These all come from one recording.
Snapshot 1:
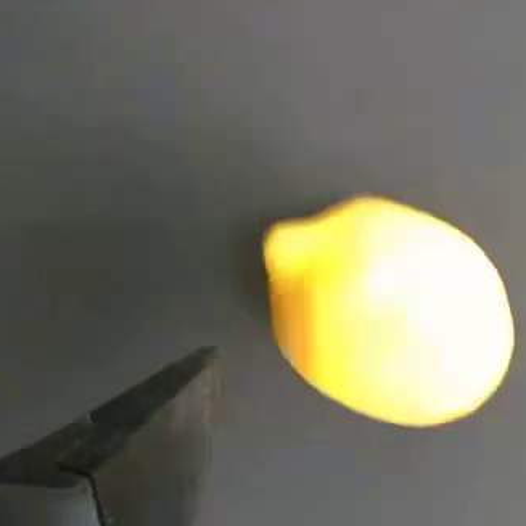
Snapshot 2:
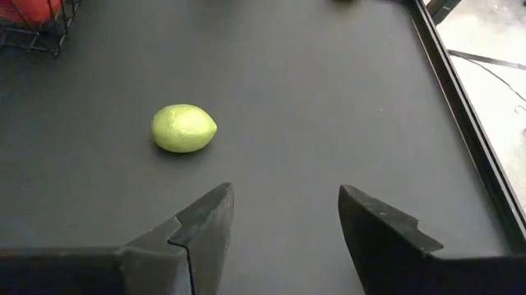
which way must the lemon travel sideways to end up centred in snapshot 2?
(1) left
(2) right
2
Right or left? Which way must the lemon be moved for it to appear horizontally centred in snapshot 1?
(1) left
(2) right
1
